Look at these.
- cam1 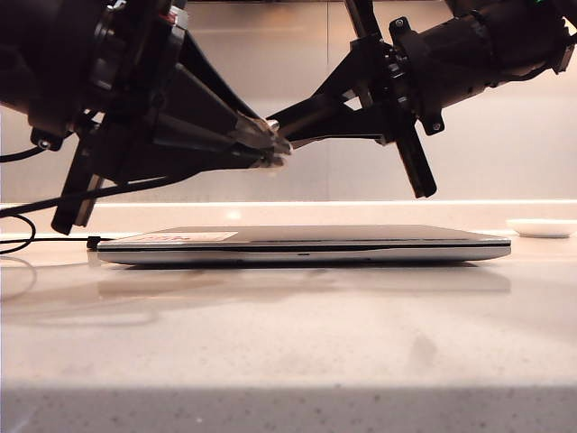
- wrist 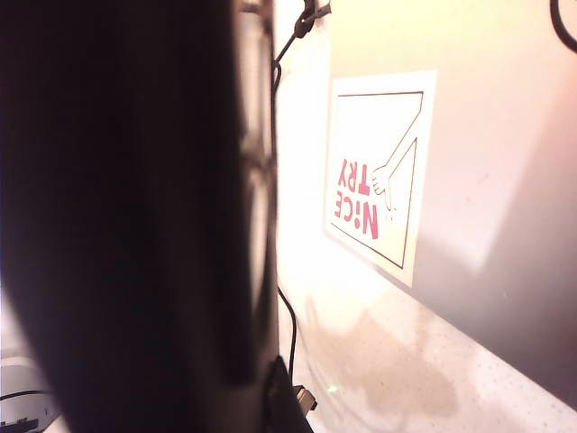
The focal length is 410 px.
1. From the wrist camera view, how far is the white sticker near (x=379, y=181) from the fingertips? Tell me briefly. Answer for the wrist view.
The separation between the fingertips and the white sticker near (x=379, y=181) measures 0.127 m.
